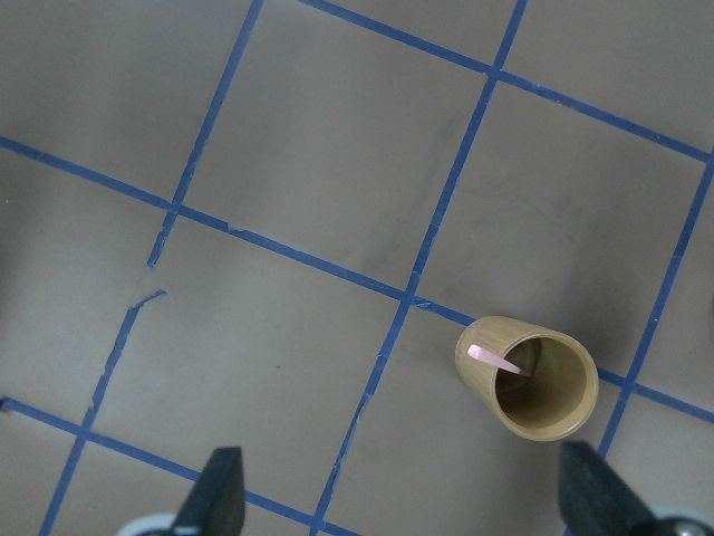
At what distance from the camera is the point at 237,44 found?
1.673 feet

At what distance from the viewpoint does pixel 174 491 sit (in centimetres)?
51.0

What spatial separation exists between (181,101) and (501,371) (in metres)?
0.41

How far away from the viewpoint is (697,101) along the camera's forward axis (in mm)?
516

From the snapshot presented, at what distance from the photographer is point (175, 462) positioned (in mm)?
511

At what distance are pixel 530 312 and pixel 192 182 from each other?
0.36 metres

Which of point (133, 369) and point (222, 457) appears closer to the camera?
point (222, 457)

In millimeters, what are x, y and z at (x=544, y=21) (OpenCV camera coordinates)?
(184, -244, 514)

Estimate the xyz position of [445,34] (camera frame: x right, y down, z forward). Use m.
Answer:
(0.085, -0.231, 0.512)

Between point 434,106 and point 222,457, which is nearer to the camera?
point 222,457

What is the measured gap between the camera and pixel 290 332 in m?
0.51

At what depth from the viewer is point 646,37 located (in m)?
0.52

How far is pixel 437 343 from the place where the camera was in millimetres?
513

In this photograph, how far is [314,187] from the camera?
0.51m

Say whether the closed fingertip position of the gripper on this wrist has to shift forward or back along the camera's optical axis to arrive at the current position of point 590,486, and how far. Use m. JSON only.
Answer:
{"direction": "back", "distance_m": 0.035}

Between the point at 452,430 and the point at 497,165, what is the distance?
265 millimetres

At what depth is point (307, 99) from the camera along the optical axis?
1.676 feet

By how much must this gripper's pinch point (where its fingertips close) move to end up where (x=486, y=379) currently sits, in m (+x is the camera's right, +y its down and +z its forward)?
(0.085, 0.027, 0.234)

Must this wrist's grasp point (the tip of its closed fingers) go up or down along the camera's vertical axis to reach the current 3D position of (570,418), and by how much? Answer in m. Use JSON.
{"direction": "down", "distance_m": 0.057}

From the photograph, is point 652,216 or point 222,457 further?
point 652,216

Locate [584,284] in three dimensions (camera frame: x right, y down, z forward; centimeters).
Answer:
(22.3, 1.6, 51.4)

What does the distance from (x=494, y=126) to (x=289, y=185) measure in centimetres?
21.1

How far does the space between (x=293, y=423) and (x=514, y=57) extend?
42.2 centimetres

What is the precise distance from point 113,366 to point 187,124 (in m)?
0.25

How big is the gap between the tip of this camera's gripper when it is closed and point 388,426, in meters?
0.37
